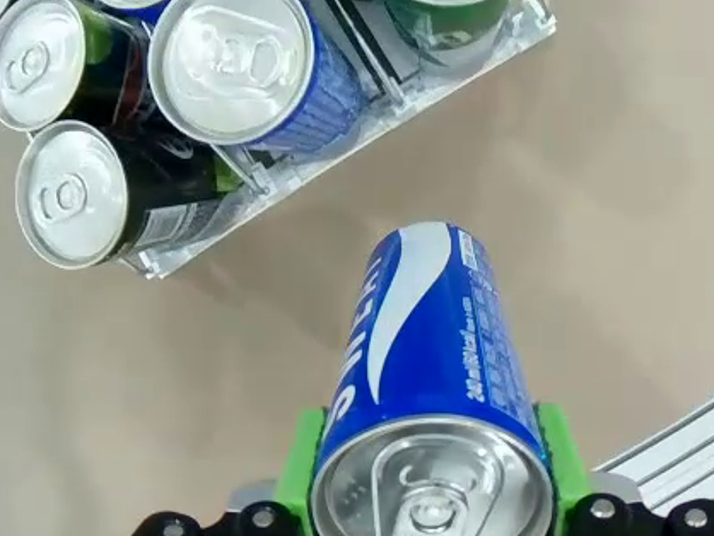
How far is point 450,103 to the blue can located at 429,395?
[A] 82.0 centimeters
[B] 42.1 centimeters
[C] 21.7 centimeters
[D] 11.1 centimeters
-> [C]
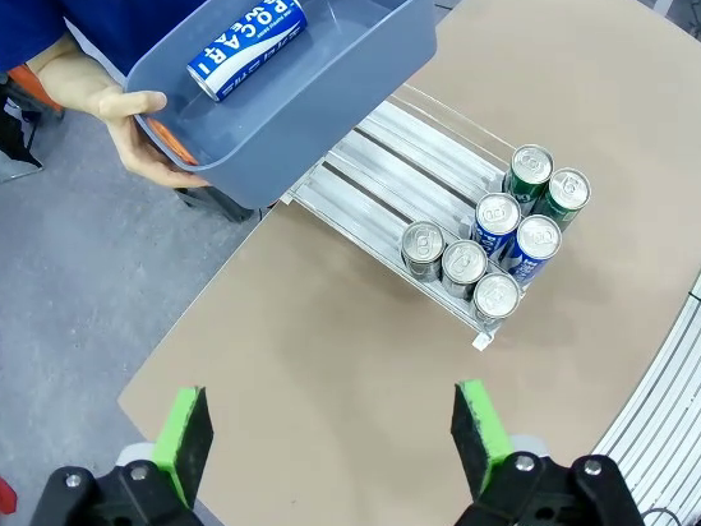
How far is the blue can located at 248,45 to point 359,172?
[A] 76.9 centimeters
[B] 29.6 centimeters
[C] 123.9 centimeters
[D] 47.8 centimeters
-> [B]
